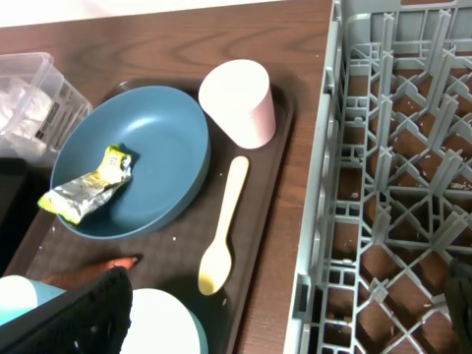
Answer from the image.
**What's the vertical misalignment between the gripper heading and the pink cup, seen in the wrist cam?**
0.7 centimetres up

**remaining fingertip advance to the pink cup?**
27.9 centimetres

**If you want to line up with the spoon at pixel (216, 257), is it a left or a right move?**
Left

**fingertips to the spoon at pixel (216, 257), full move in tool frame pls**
7.0 centimetres left, 14.7 centimetres down, 19.8 centimetres forward

